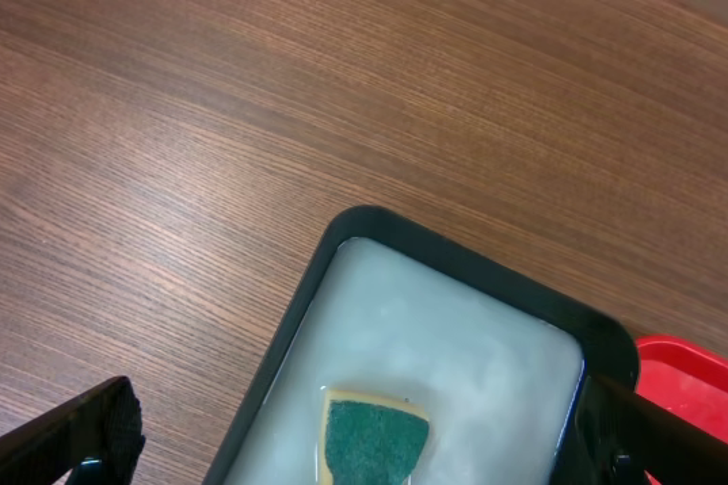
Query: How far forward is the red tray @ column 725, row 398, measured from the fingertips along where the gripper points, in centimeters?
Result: 13.6
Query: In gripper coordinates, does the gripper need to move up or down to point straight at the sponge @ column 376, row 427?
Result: down
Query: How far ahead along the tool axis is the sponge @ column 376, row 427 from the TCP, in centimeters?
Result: 8.9
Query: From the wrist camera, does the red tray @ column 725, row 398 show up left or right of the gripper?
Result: right
